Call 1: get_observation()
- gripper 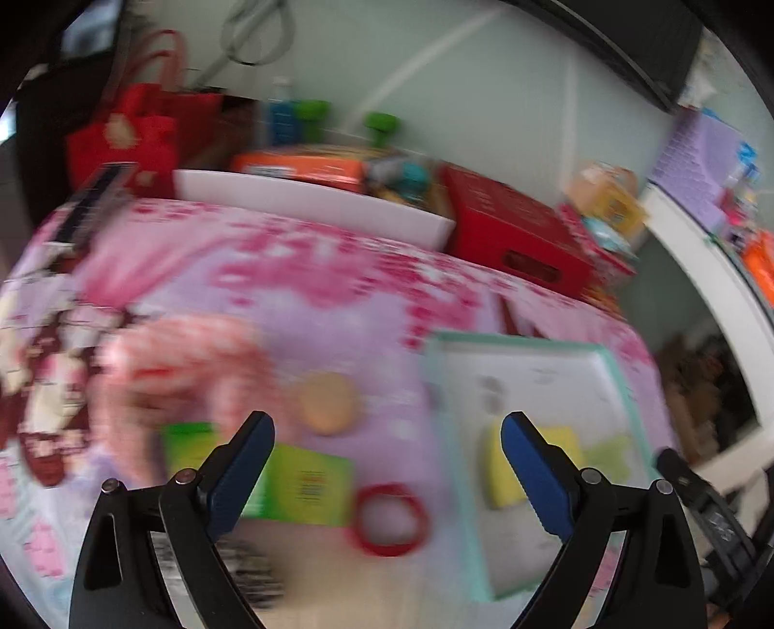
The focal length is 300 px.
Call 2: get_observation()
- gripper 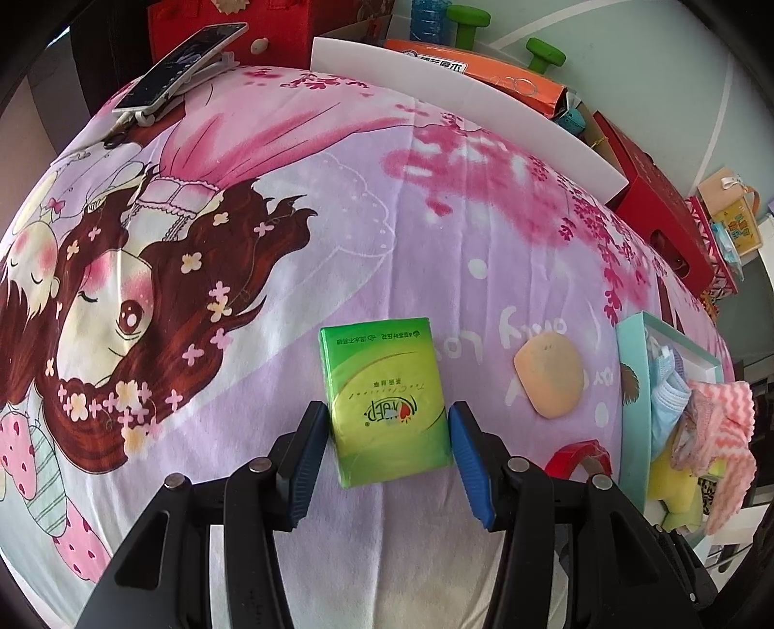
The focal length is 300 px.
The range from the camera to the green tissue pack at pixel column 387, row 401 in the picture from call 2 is 111 millimeters.
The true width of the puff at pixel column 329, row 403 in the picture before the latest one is 51 millimeters.
